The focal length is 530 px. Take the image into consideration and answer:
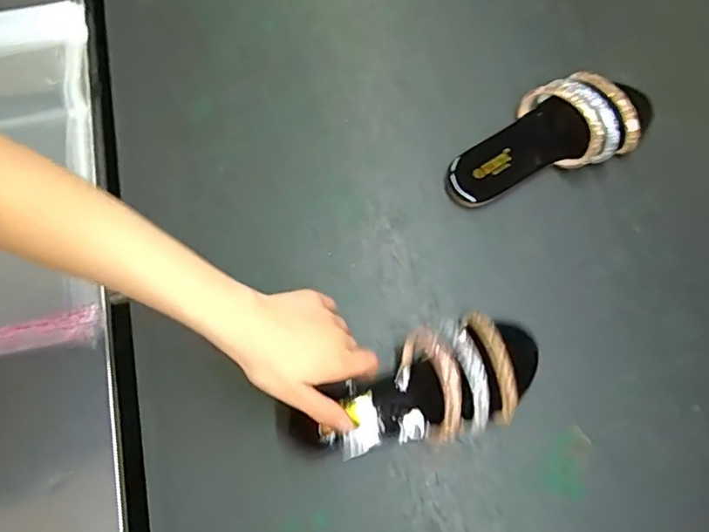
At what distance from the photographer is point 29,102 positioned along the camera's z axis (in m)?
0.543

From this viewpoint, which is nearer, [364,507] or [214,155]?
[364,507]

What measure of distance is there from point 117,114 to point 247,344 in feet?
1.188

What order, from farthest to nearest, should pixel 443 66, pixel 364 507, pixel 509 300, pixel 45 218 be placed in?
pixel 443 66
pixel 509 300
pixel 364 507
pixel 45 218

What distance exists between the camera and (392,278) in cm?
55.3

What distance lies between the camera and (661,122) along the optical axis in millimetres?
618

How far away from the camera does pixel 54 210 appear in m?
0.315

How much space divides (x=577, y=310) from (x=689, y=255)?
145 mm

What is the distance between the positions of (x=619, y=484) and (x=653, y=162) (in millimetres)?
346

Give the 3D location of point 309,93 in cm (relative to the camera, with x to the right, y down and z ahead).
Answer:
(-5.2, -19.6, 60.8)

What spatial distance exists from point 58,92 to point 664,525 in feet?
2.423

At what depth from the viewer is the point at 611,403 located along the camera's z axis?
20.91 inches

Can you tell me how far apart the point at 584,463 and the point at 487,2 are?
0.539m

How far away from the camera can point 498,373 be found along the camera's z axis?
486 millimetres

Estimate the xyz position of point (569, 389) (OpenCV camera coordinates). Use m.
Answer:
(0.217, 0.124, 0.537)

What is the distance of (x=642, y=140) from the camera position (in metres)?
0.597

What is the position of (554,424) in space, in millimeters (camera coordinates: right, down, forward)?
(196, 156, 526)

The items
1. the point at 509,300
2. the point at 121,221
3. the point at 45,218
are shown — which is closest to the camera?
the point at 45,218

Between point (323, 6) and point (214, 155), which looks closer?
point (214, 155)

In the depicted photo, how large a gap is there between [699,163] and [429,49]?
1.095 ft

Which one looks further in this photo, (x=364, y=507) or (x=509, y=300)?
(x=509, y=300)

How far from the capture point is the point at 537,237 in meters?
0.573

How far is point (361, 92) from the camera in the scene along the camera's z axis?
0.614 m
